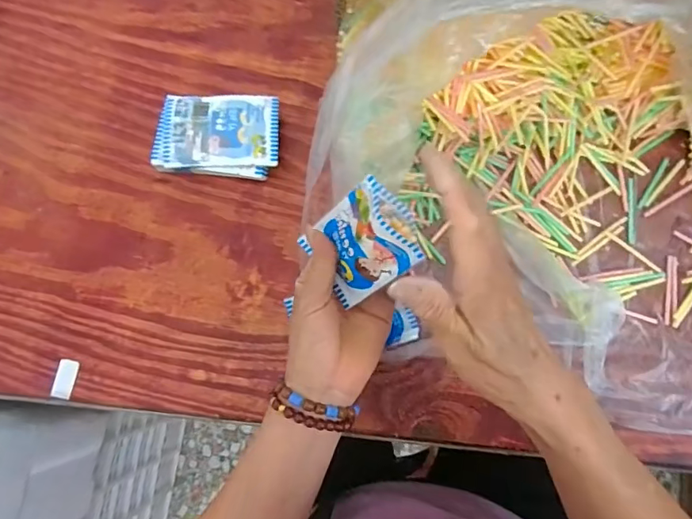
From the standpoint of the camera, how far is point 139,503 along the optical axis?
33.93 inches

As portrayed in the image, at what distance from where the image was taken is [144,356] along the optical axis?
440 mm

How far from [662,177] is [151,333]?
0.502 m

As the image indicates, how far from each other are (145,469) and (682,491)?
1031 millimetres

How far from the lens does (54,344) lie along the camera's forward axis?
446 mm

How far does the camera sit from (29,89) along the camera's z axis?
1.582ft

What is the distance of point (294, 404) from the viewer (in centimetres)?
33.8

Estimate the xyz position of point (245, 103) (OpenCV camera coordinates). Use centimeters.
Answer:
(-9.3, -14.6, 44.7)

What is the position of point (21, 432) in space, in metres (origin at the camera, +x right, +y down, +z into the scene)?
(-0.302, 0.160, 0.463)

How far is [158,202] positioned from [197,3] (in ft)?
0.695

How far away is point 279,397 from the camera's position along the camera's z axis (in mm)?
349

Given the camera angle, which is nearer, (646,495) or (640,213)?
(646,495)

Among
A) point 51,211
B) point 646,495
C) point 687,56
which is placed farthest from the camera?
point 51,211

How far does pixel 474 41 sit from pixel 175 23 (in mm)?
316

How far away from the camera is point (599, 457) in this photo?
0.284m

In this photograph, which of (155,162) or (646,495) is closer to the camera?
(646,495)

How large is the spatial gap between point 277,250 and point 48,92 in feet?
0.923

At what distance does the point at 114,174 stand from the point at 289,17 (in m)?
0.236

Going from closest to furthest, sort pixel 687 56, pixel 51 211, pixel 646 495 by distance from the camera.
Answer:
pixel 646 495, pixel 687 56, pixel 51 211

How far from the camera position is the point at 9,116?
480mm

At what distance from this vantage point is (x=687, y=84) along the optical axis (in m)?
0.412

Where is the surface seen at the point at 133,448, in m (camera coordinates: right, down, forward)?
(-0.350, 0.312, 0.817)
